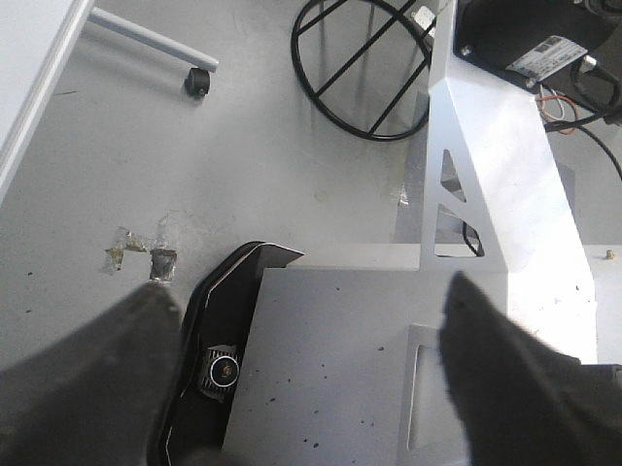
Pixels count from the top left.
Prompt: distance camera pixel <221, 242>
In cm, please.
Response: 105.6 centimetres

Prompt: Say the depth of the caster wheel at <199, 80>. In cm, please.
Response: 108.1 centimetres

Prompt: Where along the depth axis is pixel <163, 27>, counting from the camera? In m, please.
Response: 1.142 metres

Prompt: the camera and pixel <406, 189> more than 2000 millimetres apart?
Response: nope

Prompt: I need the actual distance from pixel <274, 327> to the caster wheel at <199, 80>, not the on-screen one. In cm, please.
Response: 60.2 centimetres

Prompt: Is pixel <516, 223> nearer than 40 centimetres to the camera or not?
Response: nope

